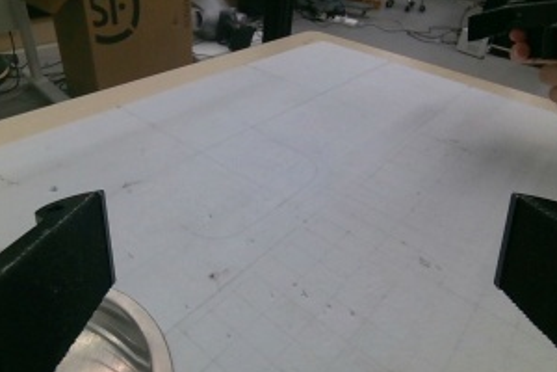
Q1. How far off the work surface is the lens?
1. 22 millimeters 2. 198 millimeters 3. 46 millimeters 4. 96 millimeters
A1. 2.

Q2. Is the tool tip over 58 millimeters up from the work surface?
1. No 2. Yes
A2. 2.

